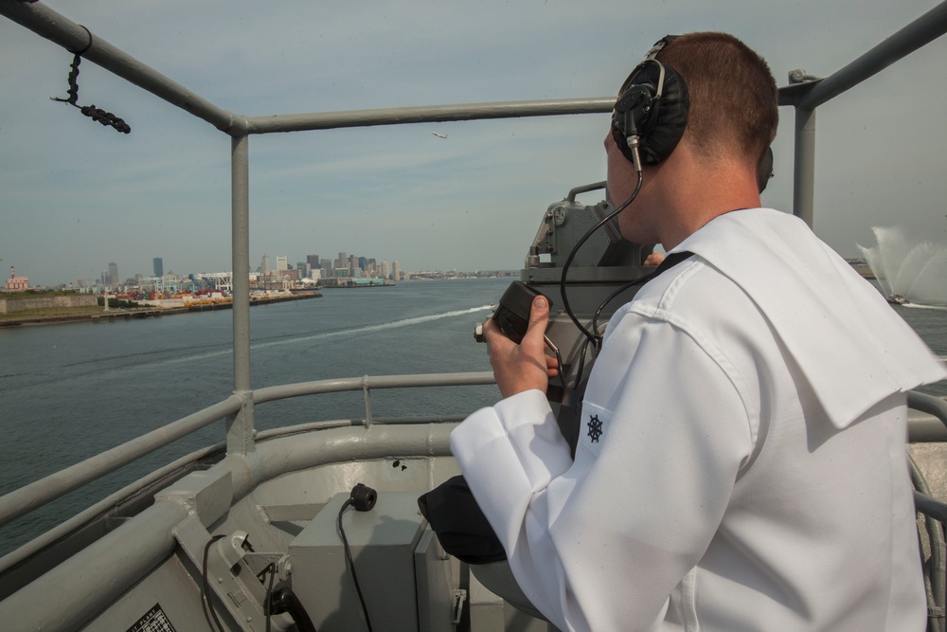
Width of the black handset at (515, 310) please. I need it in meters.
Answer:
0.072
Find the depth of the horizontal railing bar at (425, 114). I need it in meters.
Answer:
1.946
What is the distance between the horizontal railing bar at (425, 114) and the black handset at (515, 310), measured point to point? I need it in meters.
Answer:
1.082
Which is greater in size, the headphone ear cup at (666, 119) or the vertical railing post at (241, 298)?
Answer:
vertical railing post
